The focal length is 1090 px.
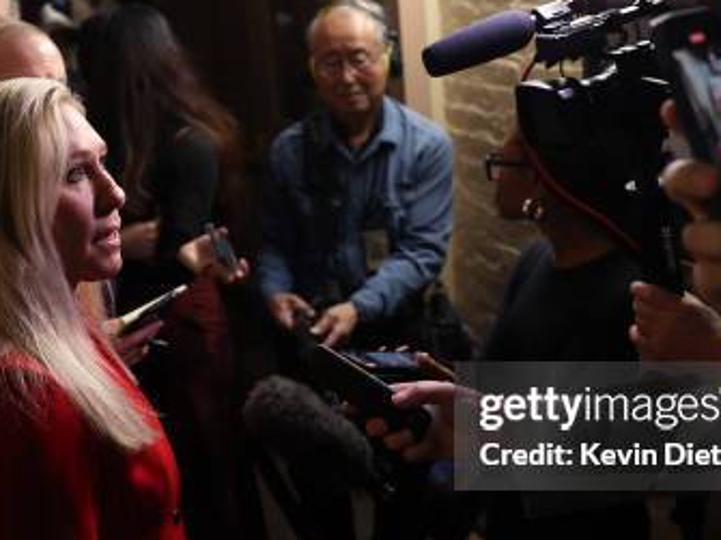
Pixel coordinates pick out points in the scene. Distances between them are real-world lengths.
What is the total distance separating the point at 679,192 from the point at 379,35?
7.56 ft

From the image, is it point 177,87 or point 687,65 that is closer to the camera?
point 687,65

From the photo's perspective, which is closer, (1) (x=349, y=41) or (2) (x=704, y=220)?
(2) (x=704, y=220)

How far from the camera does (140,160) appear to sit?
2755mm

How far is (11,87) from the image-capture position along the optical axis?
1.43m

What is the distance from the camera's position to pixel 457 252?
3808 millimetres

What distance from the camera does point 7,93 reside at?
4.66 ft

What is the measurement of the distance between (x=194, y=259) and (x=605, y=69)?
1574 millimetres

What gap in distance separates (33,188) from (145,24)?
61.4 inches

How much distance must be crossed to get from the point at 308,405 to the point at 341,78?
3.54ft

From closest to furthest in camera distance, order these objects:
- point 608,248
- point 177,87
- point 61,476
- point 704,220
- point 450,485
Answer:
point 704,220 < point 61,476 < point 608,248 < point 450,485 < point 177,87

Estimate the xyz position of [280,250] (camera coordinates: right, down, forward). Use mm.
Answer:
(-222, -54, 3015)

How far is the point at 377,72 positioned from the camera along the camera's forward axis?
2945 mm

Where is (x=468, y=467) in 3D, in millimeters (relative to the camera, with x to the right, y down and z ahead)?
(182, 336, 1850)

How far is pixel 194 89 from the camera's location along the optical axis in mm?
2868

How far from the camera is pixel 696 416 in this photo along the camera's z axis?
1388mm

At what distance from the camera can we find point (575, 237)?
1816mm

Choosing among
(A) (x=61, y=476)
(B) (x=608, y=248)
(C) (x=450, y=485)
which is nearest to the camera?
(A) (x=61, y=476)

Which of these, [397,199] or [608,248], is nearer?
[608,248]

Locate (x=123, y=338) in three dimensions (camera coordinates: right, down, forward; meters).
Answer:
(-0.44, 0.13, 2.02)

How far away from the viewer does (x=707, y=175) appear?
0.71 metres

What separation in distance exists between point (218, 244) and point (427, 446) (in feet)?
3.29

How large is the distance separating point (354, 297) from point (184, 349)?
46cm
